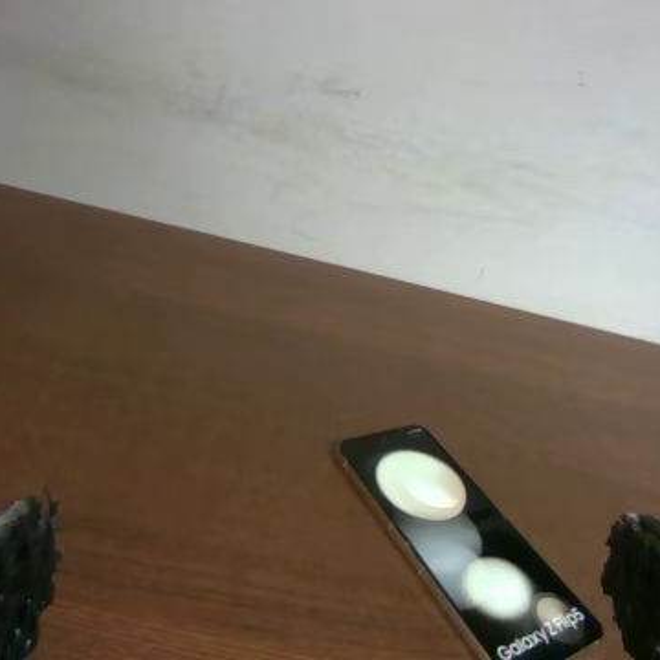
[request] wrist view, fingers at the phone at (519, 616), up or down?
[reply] To be aimed dead at the phone, I should move in my camera view down.
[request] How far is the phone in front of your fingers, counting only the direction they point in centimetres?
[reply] Along where the gripper points, the separation between its tips and the phone is 13.4 centimeters.
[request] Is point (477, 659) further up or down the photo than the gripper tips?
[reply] In the photo, point (477, 659) appears further down.
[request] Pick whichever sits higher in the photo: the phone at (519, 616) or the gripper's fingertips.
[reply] The gripper's fingertips are higher in the photo.
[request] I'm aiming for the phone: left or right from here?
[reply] Horizontally, the phone is offset from the gripper to the right.
